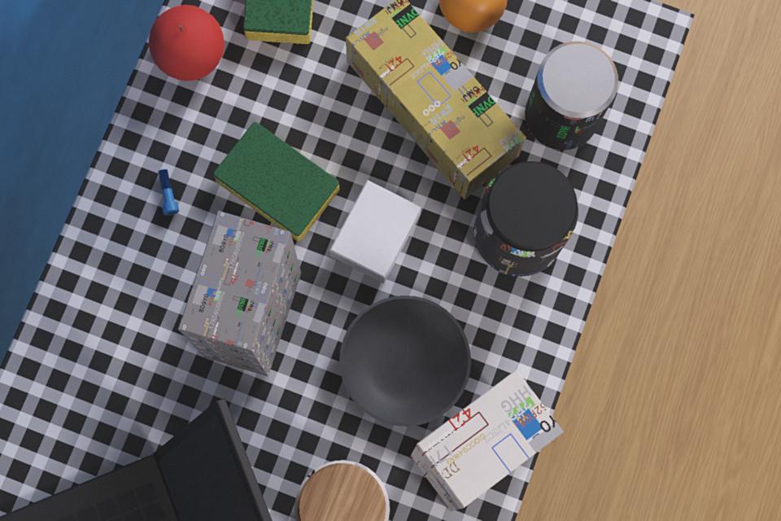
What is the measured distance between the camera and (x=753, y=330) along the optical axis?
6.362 feet

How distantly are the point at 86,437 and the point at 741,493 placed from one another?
1.052 meters

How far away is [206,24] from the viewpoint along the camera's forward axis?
1245mm

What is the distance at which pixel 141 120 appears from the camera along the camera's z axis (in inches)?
50.68

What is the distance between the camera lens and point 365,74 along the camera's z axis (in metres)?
1.272

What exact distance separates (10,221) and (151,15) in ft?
1.332

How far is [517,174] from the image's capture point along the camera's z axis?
116.2 centimetres

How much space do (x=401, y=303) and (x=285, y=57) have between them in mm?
279

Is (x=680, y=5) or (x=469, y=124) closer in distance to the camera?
(x=469, y=124)

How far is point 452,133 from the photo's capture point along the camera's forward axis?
4.009 feet

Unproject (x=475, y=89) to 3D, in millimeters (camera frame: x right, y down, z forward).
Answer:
(80, -162, 1231)

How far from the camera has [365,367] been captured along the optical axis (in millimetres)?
1234

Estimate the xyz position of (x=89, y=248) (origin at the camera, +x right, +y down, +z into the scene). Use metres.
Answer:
(-0.292, -0.011, 1.260)

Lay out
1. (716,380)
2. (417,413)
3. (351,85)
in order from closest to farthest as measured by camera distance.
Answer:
(417,413) < (351,85) < (716,380)

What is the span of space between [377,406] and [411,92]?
0.297 meters

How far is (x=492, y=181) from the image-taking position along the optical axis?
1.180 m

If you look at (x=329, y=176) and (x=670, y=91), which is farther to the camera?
(x=670, y=91)
